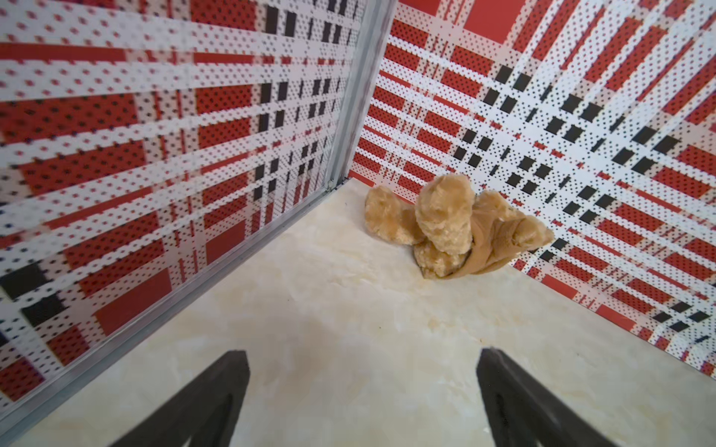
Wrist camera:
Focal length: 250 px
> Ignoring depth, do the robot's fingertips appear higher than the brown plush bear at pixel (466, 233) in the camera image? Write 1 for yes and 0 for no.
0
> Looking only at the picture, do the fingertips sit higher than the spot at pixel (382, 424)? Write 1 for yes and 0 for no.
1
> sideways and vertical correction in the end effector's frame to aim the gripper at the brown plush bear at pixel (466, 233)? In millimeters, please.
133 to the right, 69 down
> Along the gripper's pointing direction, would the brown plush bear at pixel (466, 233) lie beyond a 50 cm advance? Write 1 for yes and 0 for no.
0
